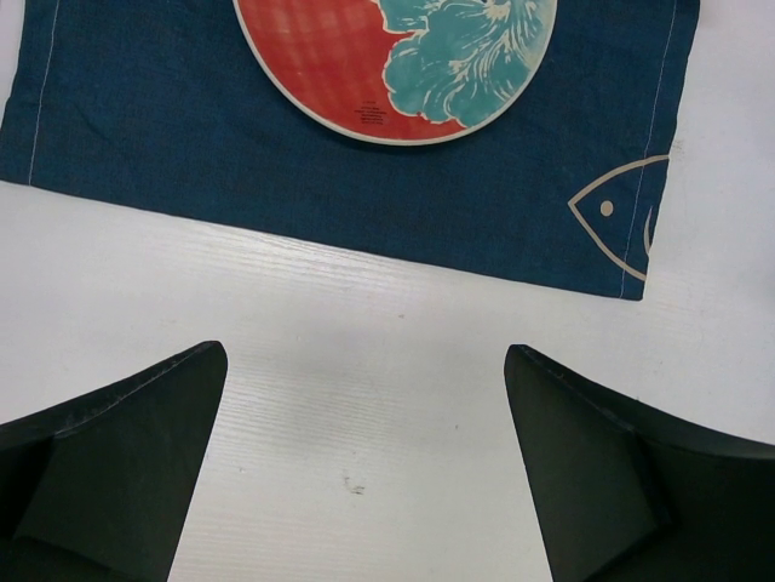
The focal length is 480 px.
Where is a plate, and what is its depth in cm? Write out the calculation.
Pixel: (389, 72)
Endpoints: (267, 72), (534, 72)
Size in pixels = 534 - 267 = 267 px
True size ≈ 17.7 cm
Depth = focal length · true size / size in pixels = 480 · 17.7 / 267 = 31.8 cm
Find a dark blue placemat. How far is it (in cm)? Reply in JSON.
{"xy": [143, 106], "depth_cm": 30.7}
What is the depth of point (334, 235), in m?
0.33
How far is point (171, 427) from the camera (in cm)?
11.2
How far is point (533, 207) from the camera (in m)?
0.35
